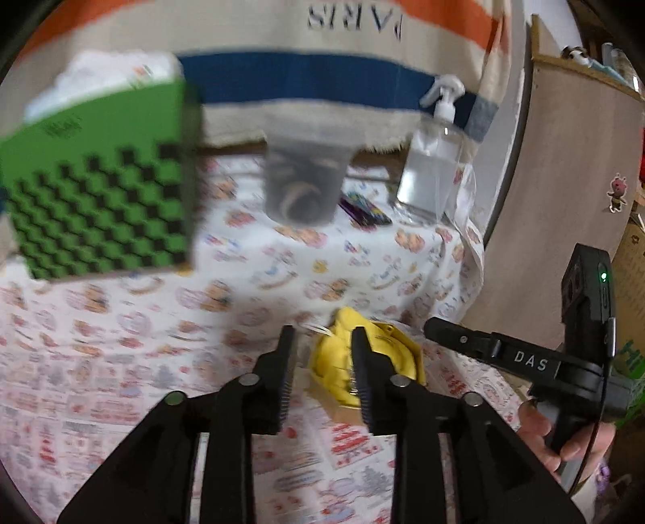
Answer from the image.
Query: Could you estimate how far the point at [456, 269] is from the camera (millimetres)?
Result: 360 mm
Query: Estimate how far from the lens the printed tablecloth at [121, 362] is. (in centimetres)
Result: 20.7 cm
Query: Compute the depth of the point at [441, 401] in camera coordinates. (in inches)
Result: 2.7 in
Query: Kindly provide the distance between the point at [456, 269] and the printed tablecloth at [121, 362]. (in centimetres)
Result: 49.4 cm
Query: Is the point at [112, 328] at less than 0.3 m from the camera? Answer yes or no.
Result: Yes
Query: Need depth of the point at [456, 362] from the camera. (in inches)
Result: 12.2 in
